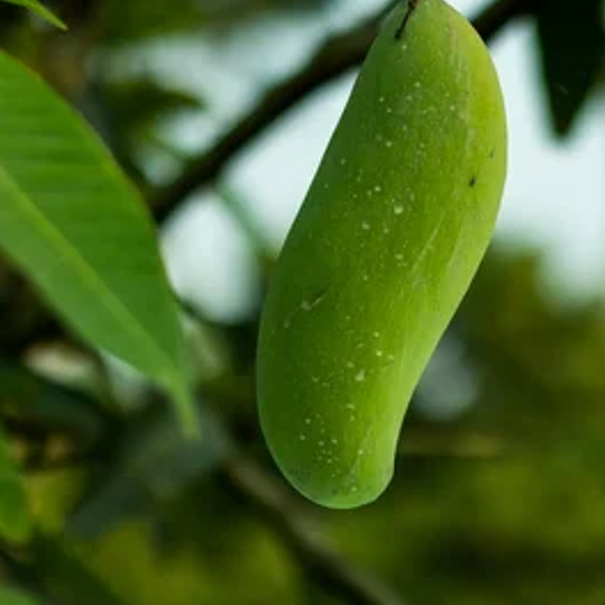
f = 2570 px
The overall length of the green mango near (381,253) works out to 129 mm.
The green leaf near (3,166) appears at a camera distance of 585 mm.
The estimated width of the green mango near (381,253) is 48 mm.
